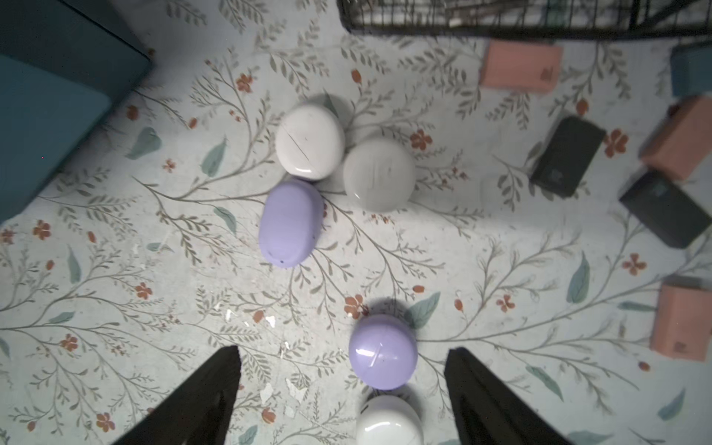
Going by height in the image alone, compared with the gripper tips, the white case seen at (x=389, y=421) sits lower.
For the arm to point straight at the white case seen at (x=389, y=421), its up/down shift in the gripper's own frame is 11.3cm down.
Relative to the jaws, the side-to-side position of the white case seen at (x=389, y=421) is 3.1cm right.
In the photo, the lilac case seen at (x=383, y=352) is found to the right of the gripper.
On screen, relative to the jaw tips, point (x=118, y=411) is lower.
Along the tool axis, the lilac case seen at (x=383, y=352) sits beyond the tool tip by 5.3cm.
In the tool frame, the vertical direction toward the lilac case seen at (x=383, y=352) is down.
